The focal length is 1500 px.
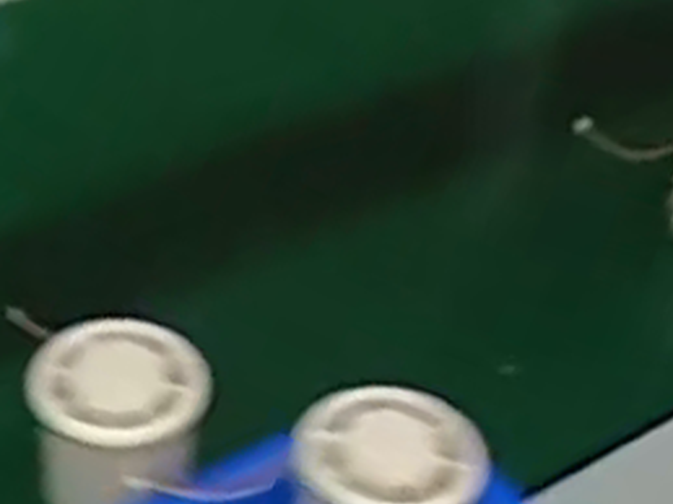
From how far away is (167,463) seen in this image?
49.7cm

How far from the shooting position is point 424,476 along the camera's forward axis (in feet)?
1.580

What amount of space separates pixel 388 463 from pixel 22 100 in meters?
0.466

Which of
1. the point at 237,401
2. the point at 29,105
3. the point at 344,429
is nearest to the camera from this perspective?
the point at 344,429

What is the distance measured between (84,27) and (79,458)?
43.3cm

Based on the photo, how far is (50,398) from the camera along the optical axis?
1.635 feet

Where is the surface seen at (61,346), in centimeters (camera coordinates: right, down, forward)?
(-9.6, 3.3, 52.0)

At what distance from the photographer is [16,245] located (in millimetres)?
935

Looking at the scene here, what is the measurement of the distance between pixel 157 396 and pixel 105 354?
2.7 cm

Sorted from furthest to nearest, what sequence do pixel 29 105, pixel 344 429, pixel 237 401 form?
pixel 237 401, pixel 29 105, pixel 344 429

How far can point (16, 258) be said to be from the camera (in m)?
0.937

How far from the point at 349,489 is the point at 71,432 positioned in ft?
0.310

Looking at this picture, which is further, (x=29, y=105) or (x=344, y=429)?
(x=29, y=105)

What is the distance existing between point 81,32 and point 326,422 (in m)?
0.438

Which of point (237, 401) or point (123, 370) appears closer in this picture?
point (123, 370)

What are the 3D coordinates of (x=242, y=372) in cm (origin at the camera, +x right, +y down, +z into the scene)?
(-6.2, 8.0, 98.5)

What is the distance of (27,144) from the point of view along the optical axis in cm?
89.1

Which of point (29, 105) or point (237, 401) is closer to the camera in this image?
point (29, 105)

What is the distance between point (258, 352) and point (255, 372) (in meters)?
0.022

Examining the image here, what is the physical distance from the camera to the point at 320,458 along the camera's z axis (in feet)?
1.585

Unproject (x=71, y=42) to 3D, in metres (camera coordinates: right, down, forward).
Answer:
(-0.154, -0.122, 0.863)

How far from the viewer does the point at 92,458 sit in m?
0.492

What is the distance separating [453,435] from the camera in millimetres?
499
